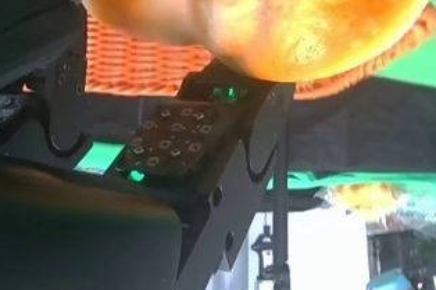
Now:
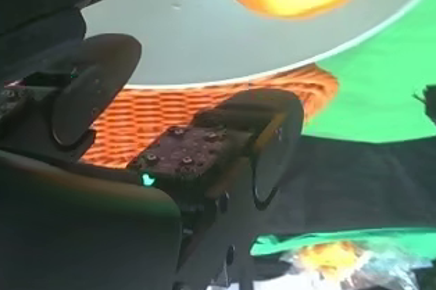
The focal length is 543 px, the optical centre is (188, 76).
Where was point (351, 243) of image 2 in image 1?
[391, 185]
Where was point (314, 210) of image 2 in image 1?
[356, 149]
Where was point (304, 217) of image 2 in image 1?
[346, 155]
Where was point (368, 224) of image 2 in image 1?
[411, 167]
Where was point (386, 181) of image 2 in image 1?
[435, 125]
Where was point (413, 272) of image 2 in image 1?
out of view
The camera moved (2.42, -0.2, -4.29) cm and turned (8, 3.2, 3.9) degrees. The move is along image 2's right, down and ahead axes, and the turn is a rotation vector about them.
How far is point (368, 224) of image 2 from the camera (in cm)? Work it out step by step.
Match in image 1: (411, 167)
Lens distortion: small
With the camera's turn undone = (411, 167) rotated by (-8, -3.2, -3.9) degrees = (391, 230)
Shift in x = 391 − 368 = 23 px
Pixels from centre = 391 − 188 = 203 px
Depth = (focal length × move right − pixels from centre × move ahead) / shift = (543 × 2.42 − 203 × (-4.29)) / 23 = (1314.06 − (-870.87)) / 23 = 2184.93 / 23 = 95.0 cm
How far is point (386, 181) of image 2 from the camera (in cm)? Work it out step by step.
Match in image 1: (435, 125)
Lens distortion: small
With the camera's turn undone = (435, 125) rotated by (-8, -3.2, -3.9) degrees = (409, 185)
Shift in x = 409 − 386 = 23 px
Pixels from centre = 409 − 188 = 221 px
Depth = (focal length × move right − pixels from centre × move ahead) / shift = (543 × 2.42 − 221 × (-4.29)) / 23 = (1314.06 − (-948.09)) / 23 = 2262.15 / 23 = 98.4 cm
